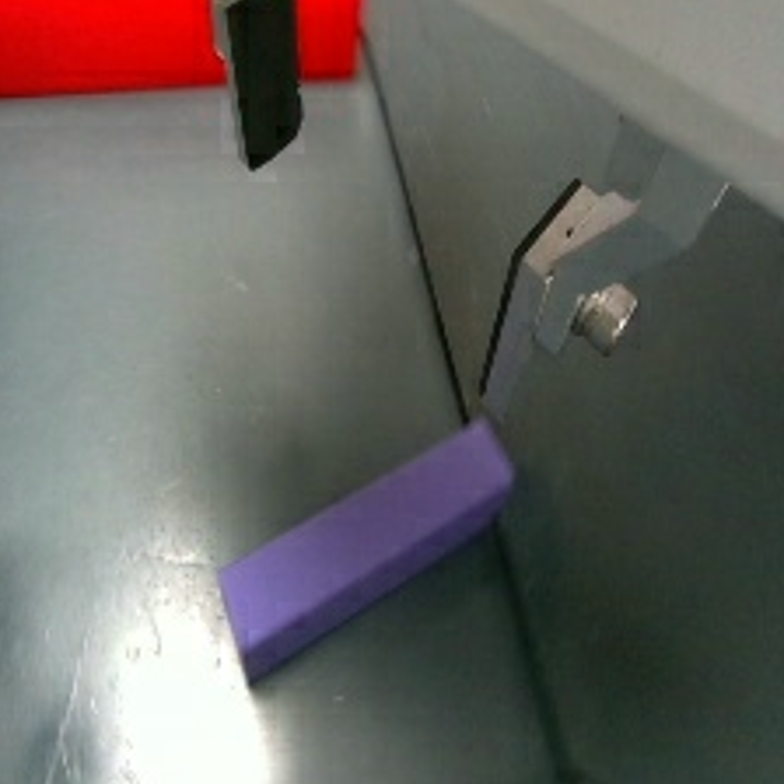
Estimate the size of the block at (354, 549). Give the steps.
Actual size ≈ 10.0 cm
Edge pixels: (233, 629), (502, 452)
Size in pixels = √((502 − 233)² + (629 − 452)²) = 322 px
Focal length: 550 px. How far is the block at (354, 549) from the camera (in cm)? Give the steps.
Depth = focal length × actual size ÷ size in pixels = 550 × 10.0 ÷ 322 = 17.1 cm
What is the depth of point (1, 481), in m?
0.204
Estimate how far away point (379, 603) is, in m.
0.197
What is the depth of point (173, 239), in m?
0.265
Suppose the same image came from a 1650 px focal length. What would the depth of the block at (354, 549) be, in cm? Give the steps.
Depth = focal length × actual size ÷ size in pixels = 1650 × 10.0 ÷ 322 = 51.2 cm
